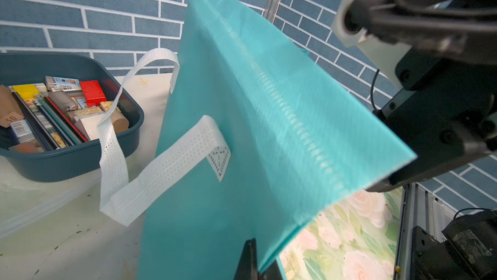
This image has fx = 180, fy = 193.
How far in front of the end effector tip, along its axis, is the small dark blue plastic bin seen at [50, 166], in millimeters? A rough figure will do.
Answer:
127 millimetres
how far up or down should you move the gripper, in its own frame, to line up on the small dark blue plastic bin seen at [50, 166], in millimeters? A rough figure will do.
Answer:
43 millimetres down
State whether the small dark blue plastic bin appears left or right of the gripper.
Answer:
Left
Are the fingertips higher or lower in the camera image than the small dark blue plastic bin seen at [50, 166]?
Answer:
Lower
